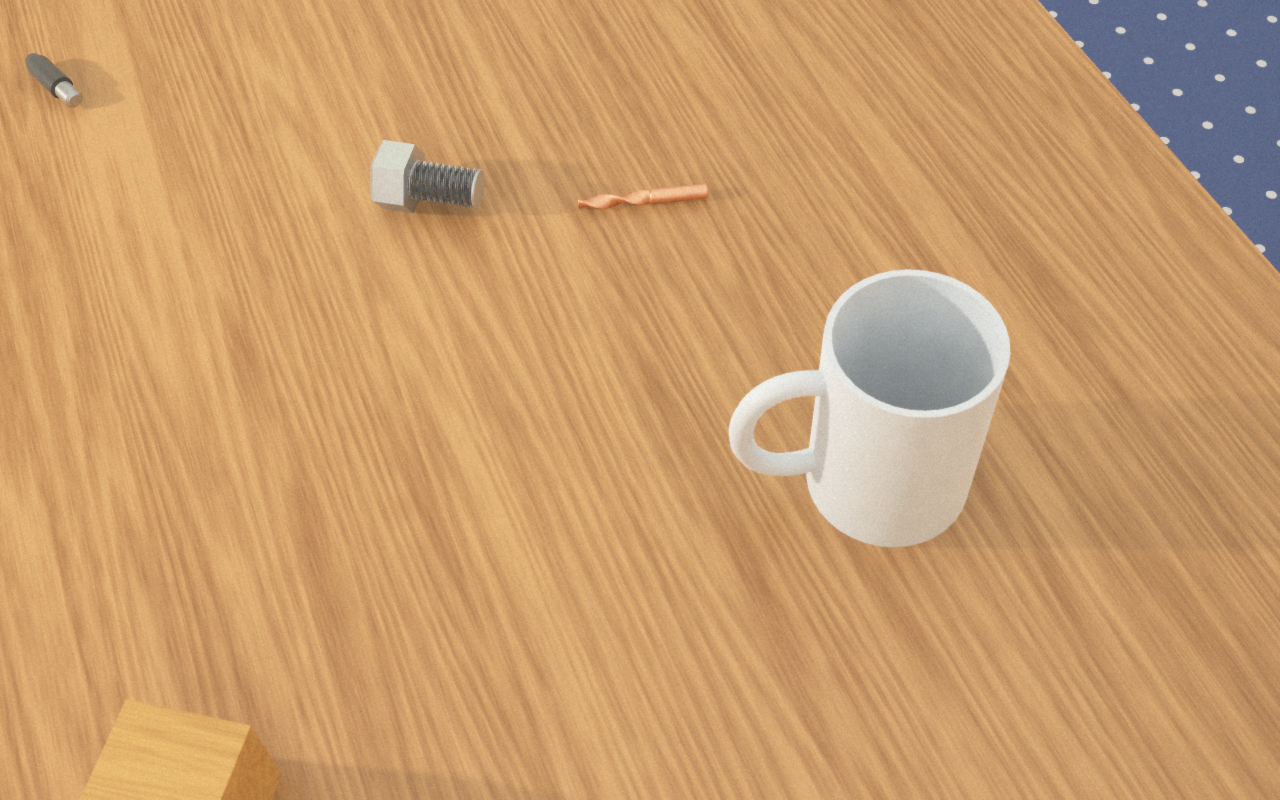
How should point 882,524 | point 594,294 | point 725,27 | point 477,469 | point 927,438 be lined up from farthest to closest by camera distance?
point 725,27 → point 594,294 → point 477,469 → point 882,524 → point 927,438

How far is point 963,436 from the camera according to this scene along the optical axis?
550 mm

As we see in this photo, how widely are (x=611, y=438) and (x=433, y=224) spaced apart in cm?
15.9

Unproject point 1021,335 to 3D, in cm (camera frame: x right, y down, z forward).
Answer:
(17.9, -3.0, 67.5)

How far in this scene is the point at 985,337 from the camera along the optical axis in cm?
56.9

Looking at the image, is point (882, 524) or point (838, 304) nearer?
point (838, 304)

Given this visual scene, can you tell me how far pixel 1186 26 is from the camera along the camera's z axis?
166.6 cm

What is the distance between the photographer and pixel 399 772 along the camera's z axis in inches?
22.16

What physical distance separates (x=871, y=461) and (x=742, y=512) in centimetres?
8.0

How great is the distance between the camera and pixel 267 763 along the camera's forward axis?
1.793 feet

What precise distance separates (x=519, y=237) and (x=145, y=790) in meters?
0.323

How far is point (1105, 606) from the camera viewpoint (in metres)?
0.595

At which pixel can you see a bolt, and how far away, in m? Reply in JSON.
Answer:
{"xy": [420, 179], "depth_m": 0.712}

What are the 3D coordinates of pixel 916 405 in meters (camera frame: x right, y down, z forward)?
(0.123, 0.002, 0.639)

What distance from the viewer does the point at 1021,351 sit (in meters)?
0.670

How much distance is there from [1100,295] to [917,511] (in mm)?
173

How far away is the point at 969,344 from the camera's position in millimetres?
583

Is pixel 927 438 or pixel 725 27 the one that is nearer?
pixel 927 438
